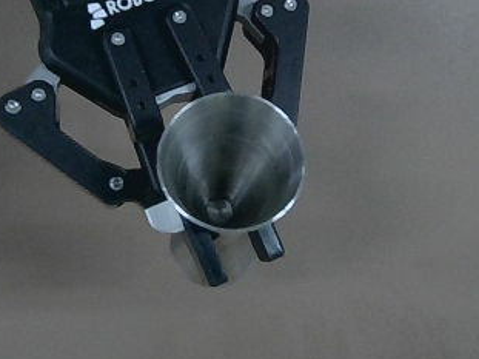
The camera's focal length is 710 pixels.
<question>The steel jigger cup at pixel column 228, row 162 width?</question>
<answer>I'd estimate 4.8 cm.</answer>
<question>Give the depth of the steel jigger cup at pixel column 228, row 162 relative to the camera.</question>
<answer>Around 26.5 cm.</answer>
